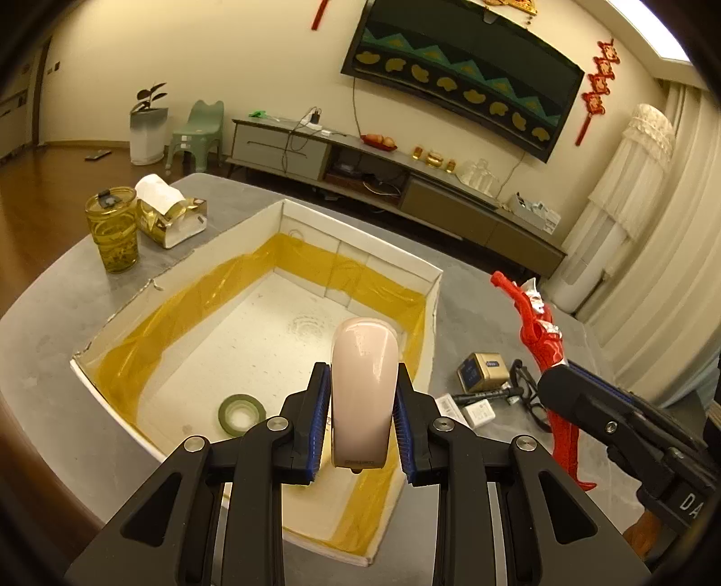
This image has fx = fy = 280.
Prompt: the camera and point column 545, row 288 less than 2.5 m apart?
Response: Yes

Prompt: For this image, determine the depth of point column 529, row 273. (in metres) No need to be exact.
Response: 1.82 m

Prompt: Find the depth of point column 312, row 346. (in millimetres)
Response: 338 mm

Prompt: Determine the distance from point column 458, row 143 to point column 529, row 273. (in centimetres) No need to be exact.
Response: 110 cm

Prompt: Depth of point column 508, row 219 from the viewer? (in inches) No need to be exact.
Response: 58 in

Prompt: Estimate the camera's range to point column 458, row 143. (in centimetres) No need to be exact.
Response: 154 cm

